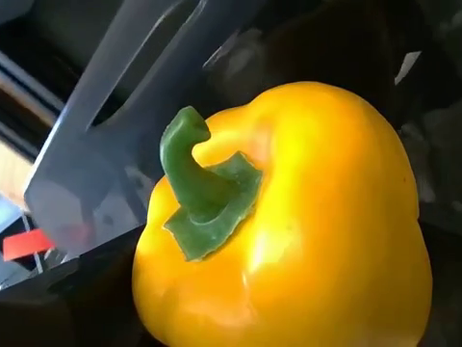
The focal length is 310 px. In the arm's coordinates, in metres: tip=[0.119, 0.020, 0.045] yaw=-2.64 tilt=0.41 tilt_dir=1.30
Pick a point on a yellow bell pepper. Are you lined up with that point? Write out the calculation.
Yellow bell pepper: at (279, 216)
Going straight down, the gripper lands at: (311, 153)
Gap right in the picture ≈ 0.003 m
Gap up in the picture ≈ 0.037 m (as if seen from straight overhead; perspective puts the point's pixel below the landing spot)
Picture right, in the arm's axes = (cos(yaw), sin(yaw)) = (cos(-2.64), sin(-2.64)) = (-0.877, -0.481)
Picture up, in the arm's axes = (-sin(yaw), cos(yaw)) = (0.481, -0.877)
Move = gap right · picture right + gap up · picture up = 0.003 · (-0.877, -0.481) + 0.037 · (0.481, -0.877) = (0.015, -0.034) m
Goal = tip + move = (0.119, 0.020) + (0.015, -0.034) = (0.134, -0.014) m
Distance to move = √(0.015² + (-0.034)²) = 0.037 m
Lined up (within 0.02 m)? 0.037 ≥ 0.02, so no
